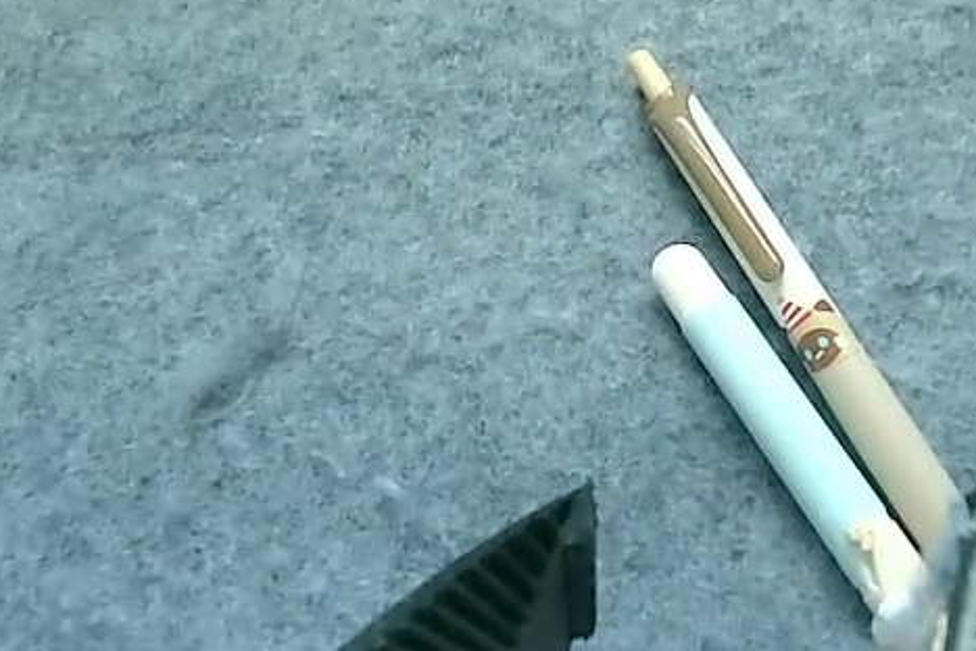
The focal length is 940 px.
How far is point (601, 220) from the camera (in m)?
0.194
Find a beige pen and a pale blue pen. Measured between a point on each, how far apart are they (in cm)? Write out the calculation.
Beige pen: pixel (883, 432), depth: about 16.5 cm
Pale blue pen: pixel (822, 478), depth: about 16.4 cm
Offset across the image: about 1.3 cm
Depth offset = 16.5 - 16.4 = 0.1 cm
Distance = sqrt(offset across the image^2 + depth offset^2) = sqrt(1.3^2 + 0.1^2) = 1.3 cm
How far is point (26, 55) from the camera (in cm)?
23.4
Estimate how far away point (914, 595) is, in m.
0.154
